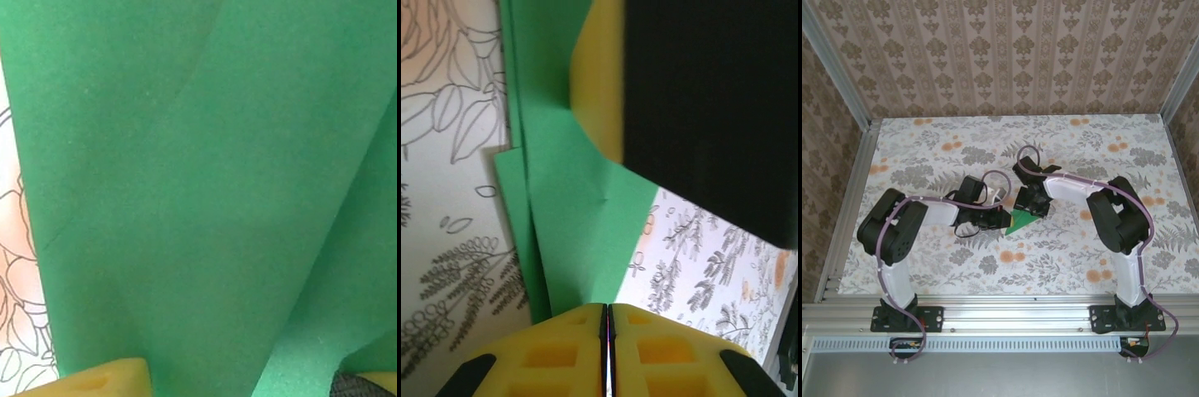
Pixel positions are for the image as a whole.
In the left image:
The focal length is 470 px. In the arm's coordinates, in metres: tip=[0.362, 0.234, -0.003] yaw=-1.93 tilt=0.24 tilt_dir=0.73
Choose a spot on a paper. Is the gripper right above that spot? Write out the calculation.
Paper: pixel (290, 149)
Where the gripper would land: (261, 376)
Error right in the image ~ 0.006 m
Error up in the image ~ 0.048 m
Image right, in the arm's axes = (cos(yaw), sin(yaw)) = (cos(-1.93), sin(-1.93)) = (-0.352, -0.936)
Image up, in the arm's axes = (-sin(yaw), cos(yaw)) = (0.936, -0.352)
Move = error right * image right + error up * image up = 0.006 * (-0.352, -0.936) + 0.048 * (0.936, -0.352) = (0.043, -0.023) m
Goal = tip + move = (0.362, 0.234) + (0.043, -0.023) = (0.405, 0.211) m
Length of the move = sqrt(0.043**2 + (-0.023)**2) = 0.049 m
Lined up (within 0.02 m)? 0.049 >= 0.02, so no
